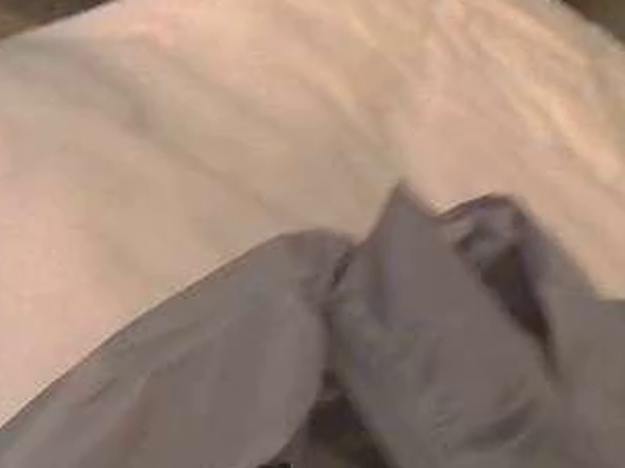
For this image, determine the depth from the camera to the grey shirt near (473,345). 0.262 m.
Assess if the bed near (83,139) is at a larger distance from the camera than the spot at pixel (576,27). Nope.
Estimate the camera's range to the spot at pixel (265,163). 0.441 m.
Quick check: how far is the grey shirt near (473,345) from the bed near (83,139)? 0.206 m.
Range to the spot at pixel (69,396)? 0.236 m.
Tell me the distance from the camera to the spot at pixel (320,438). 0.261 m.
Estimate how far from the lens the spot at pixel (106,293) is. 0.295 m.
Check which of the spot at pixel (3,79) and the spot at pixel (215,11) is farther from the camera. The spot at pixel (215,11).
